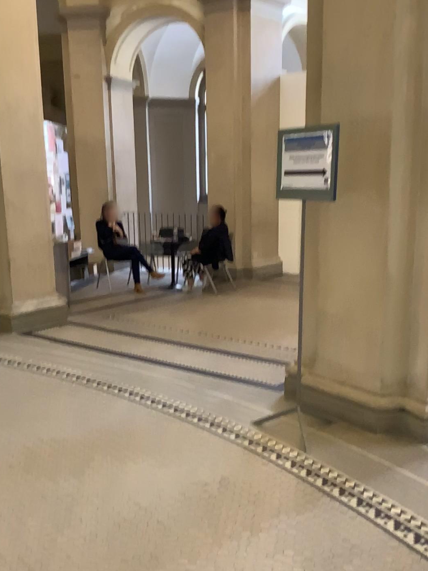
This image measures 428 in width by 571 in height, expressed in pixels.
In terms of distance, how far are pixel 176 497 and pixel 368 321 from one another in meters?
1.67

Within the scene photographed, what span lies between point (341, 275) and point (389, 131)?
3.07 feet

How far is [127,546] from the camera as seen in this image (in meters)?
2.70

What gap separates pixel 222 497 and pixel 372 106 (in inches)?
92.7

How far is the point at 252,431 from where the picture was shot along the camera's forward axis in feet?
13.0

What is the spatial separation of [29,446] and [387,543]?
6.91 feet

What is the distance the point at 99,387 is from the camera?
15.7 feet

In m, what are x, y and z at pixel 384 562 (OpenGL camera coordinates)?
(0.69, -1.12, -2.57)

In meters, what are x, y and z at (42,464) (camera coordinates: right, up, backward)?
(-0.94, -0.98, -3.51)

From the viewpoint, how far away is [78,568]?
8.35 ft

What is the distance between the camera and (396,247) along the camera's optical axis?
3.87 meters

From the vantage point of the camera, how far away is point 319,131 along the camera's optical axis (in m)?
3.63

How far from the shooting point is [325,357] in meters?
4.38

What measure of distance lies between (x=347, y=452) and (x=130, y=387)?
179 centimetres

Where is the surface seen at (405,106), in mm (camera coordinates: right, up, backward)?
(1086, 1011, -3740)

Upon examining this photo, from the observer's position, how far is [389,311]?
393 centimetres

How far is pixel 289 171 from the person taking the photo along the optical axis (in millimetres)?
3599
